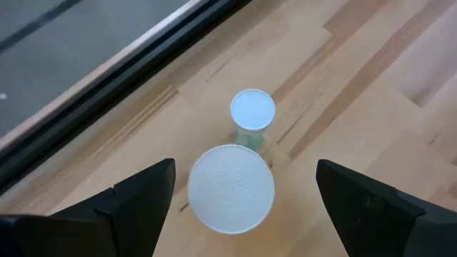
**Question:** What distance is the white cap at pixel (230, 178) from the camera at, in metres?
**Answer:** The distance from the camera to the white cap at pixel (230, 178) is 0.117 m.

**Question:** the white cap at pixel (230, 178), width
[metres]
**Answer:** The width across the white cap at pixel (230, 178) works out to 0.043 m.

